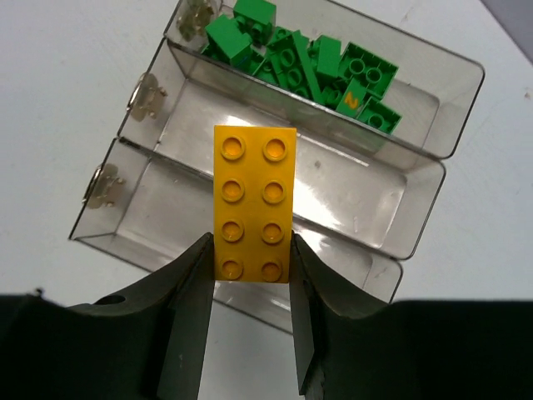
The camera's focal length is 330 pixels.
<question>Set the gripper width for the yellow lego: how wide is it?</question>
<answer>3.1 centimeters.</answer>
<question>Longest visible extent of the yellow lego?</question>
<answer>6.1 centimeters.</answer>
